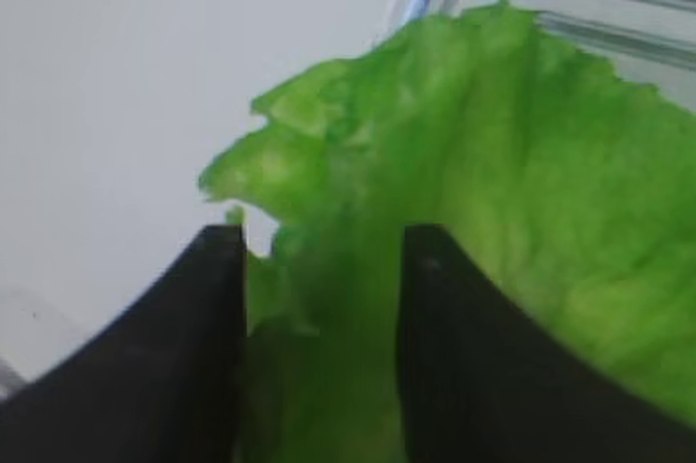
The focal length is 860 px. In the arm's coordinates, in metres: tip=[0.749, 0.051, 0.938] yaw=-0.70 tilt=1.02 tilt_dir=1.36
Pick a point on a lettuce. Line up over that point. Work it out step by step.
Lettuce: pixel (586, 247)
Where the gripper would land: (321, 289)
Gap right in the picture ≈ 0.025 m
Gap up in the picture ≈ 0.013 m
Picture right, in the arm's axes = (cos(yaw), sin(yaw)) = (cos(-0.70), sin(-0.70)) = (0.765, -0.644)
Picture up, in the arm's axes = (-sin(yaw), cos(yaw)) = (0.644, 0.765)
Move = gap right × picture right + gap up × picture up = 0.025 × (0.765, -0.644) + 0.013 × (0.644, 0.765) = (0.027, -0.006) m
Goal = tip + move = (0.749, 0.051) + (0.027, -0.006) = (0.776, 0.045) m
Length of the move = √(0.027² + (-0.006)²) = 0.028 m
Lined up before moving (within 0.02 m)? 0.028 ≥ 0.02, so no
